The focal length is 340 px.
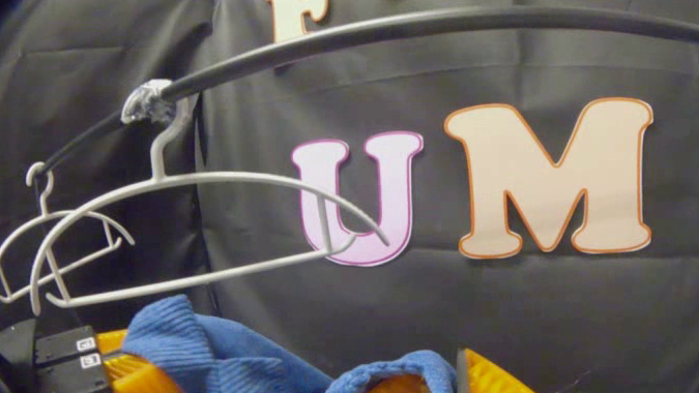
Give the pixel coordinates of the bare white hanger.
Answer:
[193, 231]

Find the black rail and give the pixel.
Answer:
(452,24)

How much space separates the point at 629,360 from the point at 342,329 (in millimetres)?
650

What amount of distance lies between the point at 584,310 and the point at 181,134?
1055mm

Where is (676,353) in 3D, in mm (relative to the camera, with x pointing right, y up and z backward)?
(630, -366, -340)

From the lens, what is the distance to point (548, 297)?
0.50m

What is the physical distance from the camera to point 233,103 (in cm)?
88.1

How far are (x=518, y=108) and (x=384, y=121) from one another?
25.9 centimetres

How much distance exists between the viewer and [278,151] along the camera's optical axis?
31.55 inches

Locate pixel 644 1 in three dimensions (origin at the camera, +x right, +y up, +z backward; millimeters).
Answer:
(484, 439, -315)

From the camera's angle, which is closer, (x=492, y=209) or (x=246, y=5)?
(x=492, y=209)

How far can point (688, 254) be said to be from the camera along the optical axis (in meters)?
0.34

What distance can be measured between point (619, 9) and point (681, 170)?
1.167ft

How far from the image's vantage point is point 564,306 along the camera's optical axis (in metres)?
0.48

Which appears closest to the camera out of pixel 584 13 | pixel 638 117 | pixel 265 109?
pixel 584 13

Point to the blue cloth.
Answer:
(234,365)

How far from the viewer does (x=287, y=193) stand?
2.431 feet

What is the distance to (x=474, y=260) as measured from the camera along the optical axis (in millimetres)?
564

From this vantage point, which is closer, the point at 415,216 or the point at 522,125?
the point at 522,125

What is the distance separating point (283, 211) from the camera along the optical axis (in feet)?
2.48
